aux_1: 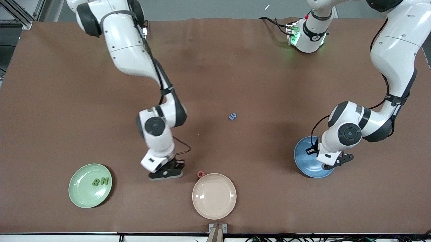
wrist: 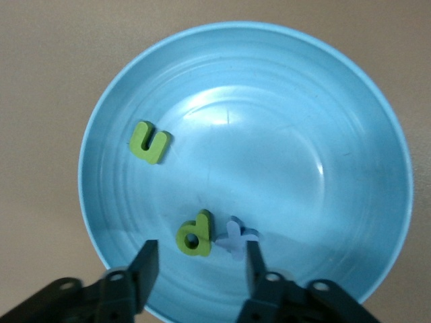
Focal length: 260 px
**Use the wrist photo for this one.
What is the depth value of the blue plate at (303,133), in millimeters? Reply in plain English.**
164mm, roughly.

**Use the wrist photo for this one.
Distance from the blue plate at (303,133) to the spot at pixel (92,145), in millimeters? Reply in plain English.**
Somewhere around 135mm.

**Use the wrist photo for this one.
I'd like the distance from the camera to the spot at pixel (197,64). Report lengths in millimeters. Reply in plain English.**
Approximately 159mm.

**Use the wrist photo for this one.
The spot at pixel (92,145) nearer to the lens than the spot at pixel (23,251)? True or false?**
True

